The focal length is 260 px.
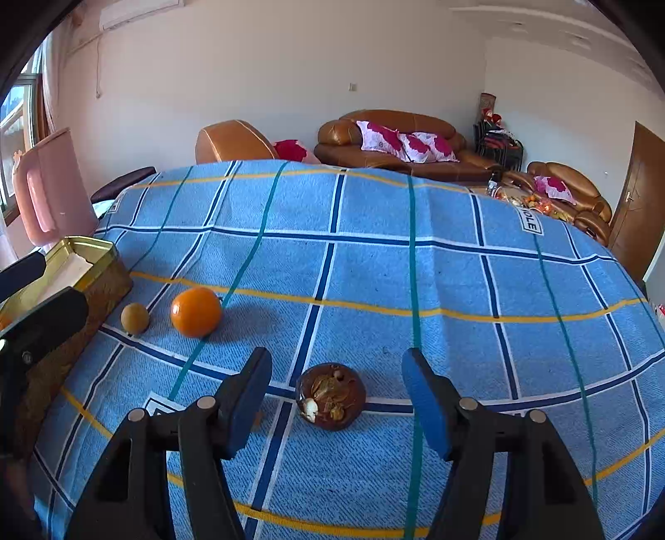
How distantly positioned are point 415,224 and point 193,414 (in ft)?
0.79

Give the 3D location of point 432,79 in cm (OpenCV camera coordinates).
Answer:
(126.1, -267.5, 231.6)

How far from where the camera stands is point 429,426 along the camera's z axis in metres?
0.07

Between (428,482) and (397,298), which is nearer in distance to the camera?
(428,482)

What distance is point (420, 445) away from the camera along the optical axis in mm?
117

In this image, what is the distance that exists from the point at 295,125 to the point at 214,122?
0.81 metres

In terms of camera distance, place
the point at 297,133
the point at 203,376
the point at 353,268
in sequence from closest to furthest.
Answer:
the point at 203,376
the point at 353,268
the point at 297,133

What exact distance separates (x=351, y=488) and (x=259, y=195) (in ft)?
0.95

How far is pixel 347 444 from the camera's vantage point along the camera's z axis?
0.12 meters

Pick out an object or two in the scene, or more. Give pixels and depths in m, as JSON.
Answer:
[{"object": "dark brown fruit", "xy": [331, 395], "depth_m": 0.124}]

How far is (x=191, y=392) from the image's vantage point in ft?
0.45

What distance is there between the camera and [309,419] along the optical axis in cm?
12.3

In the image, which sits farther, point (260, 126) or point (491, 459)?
point (260, 126)

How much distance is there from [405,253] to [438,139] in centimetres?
281.5

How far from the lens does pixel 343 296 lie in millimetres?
207

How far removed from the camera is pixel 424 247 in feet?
0.76

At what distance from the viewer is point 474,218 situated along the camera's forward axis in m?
0.24

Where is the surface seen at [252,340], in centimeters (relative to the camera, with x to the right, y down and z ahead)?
(-5.9, 3.9, 17.2)
